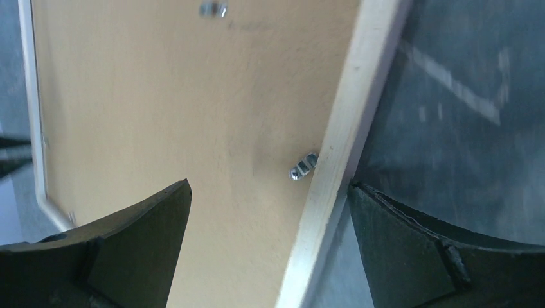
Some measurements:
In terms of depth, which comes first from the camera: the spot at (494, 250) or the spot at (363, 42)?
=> spot at (494, 250)
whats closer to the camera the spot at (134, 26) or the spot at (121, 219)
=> spot at (121, 219)
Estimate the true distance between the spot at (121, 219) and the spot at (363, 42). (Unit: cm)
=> 12.6
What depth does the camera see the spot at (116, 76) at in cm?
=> 26.5
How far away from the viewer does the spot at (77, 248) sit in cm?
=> 6.3
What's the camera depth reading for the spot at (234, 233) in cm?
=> 20.5
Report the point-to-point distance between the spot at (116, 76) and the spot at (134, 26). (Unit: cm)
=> 5.5
